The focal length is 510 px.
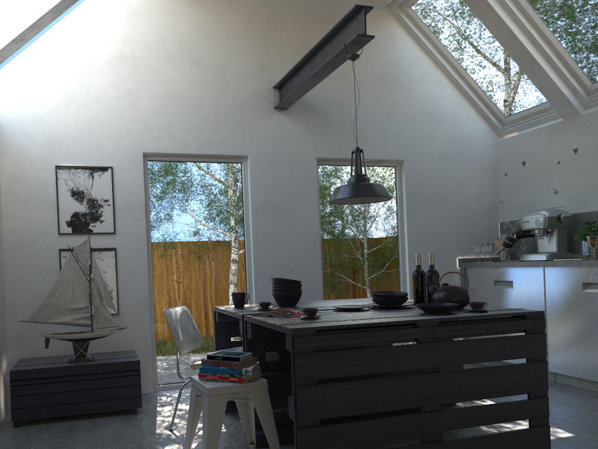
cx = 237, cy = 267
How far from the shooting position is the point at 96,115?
4414 mm

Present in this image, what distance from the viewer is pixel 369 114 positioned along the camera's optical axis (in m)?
5.15

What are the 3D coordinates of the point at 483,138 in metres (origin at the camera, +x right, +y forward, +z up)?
(2.69, 5.52, 1.40)

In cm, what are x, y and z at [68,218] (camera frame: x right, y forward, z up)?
(-141, 433, 42)

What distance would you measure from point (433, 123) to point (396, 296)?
293cm

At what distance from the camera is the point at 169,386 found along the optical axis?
15.2ft

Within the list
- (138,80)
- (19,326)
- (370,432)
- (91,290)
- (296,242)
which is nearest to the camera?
(370,432)

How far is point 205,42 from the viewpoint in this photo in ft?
15.4

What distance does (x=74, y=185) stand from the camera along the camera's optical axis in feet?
14.3

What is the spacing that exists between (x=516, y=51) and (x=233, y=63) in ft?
8.27

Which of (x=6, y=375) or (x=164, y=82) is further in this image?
(x=164, y=82)

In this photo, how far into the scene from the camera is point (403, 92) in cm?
525

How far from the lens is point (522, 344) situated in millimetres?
2762

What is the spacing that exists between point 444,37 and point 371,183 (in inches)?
110

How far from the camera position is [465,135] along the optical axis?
5459mm

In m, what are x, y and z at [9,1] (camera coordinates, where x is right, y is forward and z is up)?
(-1.44, 3.30, 1.72)

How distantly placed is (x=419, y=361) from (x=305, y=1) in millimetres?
3881

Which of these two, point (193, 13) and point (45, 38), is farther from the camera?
point (193, 13)

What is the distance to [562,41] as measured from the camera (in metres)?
4.38

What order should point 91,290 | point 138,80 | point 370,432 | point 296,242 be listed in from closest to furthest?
1. point 370,432
2. point 91,290
3. point 138,80
4. point 296,242

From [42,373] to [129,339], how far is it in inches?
36.3

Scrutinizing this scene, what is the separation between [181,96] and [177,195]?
2.91 feet
